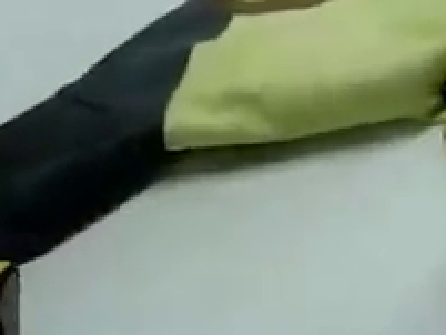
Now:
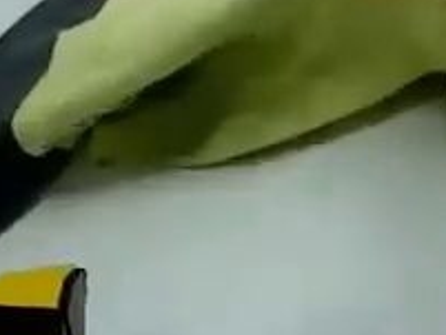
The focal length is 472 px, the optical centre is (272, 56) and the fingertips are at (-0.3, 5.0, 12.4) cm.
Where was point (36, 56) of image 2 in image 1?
[169, 62]
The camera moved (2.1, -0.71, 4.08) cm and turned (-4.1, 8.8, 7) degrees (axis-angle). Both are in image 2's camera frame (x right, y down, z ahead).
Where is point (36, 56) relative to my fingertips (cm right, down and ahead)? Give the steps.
In image 1: (169, 62)
Lens distortion: too large to triangulate
Estimated depth ~ 24.8 cm
Right of the camera ~ -13.6 cm
Down from the camera ~ 0.0 cm
From the fingertips = (right, down, depth) - fingertips = (-13.6, 0.0, 24.8) - (-0.3, 5.0, 12.4) = (-13.3, -5.0, 12.4) cm
Would closing now pinch that exact spot? no
